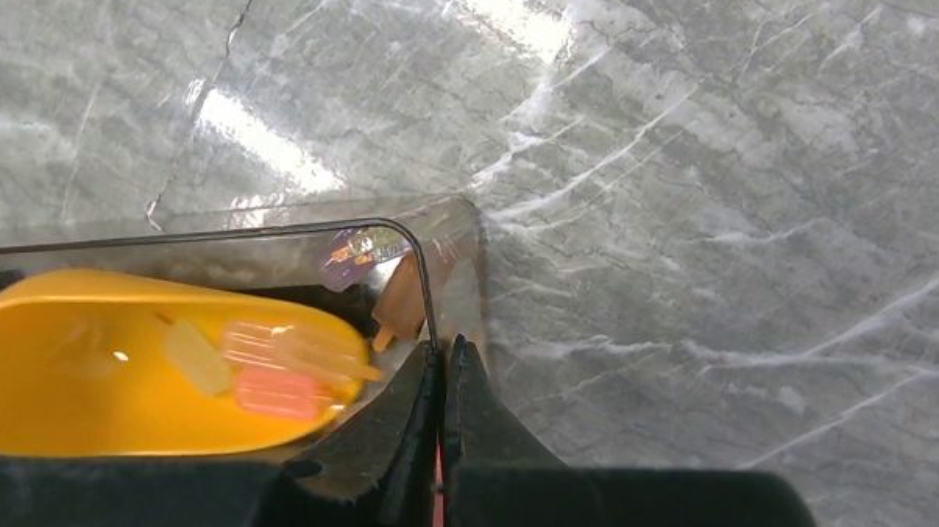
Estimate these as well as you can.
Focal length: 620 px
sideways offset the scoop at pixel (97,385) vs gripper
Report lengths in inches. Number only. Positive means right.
-4
